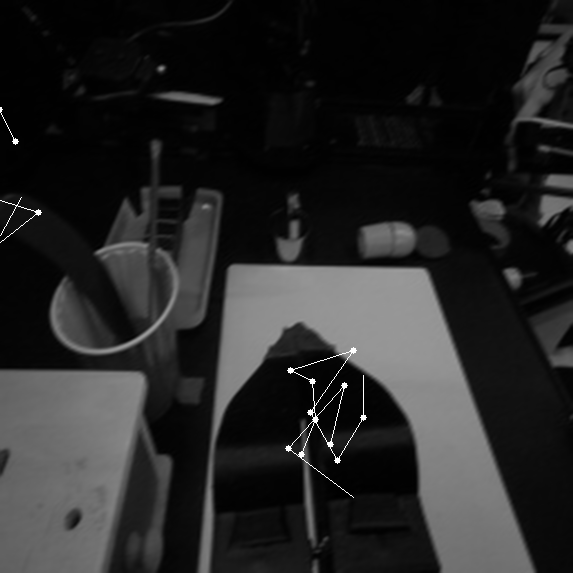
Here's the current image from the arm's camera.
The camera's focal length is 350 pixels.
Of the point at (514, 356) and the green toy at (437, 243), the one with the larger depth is the green toy at (437, 243).
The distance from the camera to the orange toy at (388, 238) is 43.8 cm.
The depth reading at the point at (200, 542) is 27.2 cm.
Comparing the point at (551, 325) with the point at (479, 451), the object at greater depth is the point at (551, 325).
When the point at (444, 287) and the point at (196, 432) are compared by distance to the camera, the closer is the point at (196, 432).
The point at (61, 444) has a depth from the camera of 20.0 cm.
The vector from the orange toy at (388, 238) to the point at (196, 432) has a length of 28.6 cm.
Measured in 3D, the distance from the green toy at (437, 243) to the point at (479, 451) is 22.1 cm.
